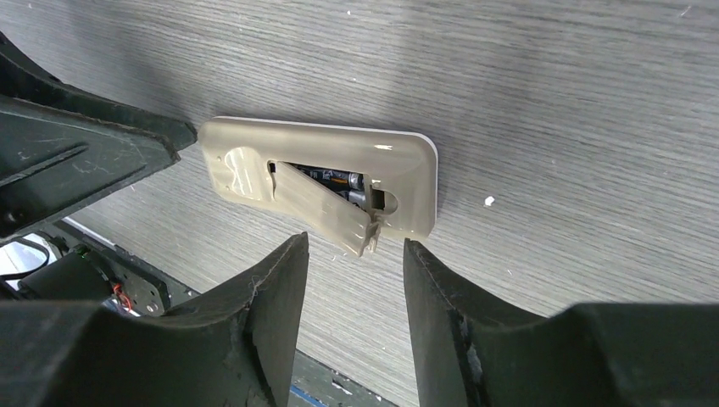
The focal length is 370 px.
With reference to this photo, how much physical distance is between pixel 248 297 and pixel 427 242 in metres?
0.116

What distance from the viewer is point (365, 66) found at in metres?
0.153

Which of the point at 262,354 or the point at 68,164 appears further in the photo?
the point at 68,164

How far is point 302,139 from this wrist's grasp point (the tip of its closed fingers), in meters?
0.052

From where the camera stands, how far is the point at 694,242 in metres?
0.127

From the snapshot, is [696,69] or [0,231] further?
[0,231]

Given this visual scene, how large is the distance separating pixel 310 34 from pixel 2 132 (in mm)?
140

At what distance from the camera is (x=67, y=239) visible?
400 millimetres

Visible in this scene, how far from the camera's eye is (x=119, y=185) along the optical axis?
17.7 cm

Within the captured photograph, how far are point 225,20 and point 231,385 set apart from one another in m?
0.168

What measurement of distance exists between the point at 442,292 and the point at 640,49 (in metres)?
0.096

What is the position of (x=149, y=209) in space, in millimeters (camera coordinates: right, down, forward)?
(-175, 4, 301)

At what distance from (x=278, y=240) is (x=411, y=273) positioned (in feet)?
0.446

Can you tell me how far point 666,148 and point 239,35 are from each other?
0.586 ft

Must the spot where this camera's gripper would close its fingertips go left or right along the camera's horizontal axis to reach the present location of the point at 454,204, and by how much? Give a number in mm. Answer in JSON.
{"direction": "right", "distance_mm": 45}

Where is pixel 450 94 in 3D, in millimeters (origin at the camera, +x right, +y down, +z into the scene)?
(34, -43, 142)

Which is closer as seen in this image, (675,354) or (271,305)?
(675,354)

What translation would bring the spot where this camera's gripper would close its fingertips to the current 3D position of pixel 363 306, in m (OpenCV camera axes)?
(0.004, 0.047, 0.082)

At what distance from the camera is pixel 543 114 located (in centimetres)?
13.0

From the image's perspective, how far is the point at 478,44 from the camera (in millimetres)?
129

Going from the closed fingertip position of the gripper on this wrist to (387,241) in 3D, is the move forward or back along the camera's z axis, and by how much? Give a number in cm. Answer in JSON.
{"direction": "forward", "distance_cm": 4.5}

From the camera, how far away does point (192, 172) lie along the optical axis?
24.6 cm

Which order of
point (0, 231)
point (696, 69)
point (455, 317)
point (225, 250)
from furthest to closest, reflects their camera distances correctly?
point (225, 250) > point (0, 231) > point (696, 69) > point (455, 317)

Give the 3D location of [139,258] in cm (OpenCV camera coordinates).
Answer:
(-21.9, 5.3, 35.9)

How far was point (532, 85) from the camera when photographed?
127 millimetres

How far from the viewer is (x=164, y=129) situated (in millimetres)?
217

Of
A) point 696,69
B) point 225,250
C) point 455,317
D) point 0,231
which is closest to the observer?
point 455,317
